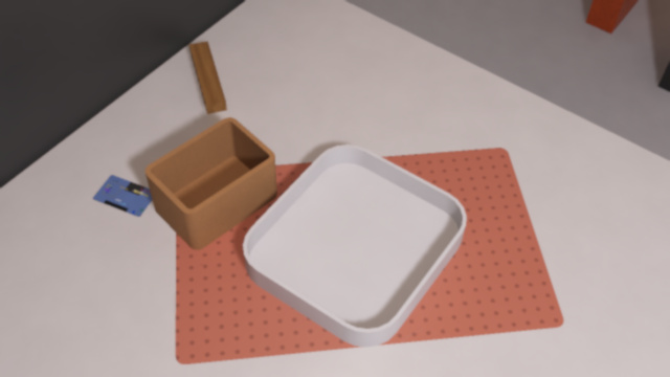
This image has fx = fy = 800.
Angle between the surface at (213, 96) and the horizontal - 0°
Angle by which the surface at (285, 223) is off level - 1°
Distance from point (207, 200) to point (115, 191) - 20 cm
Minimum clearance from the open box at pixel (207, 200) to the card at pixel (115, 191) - 1 cm
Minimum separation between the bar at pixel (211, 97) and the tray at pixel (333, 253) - 21 cm
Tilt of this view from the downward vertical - 38°
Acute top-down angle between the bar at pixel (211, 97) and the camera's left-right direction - 73°
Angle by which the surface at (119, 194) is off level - 0°
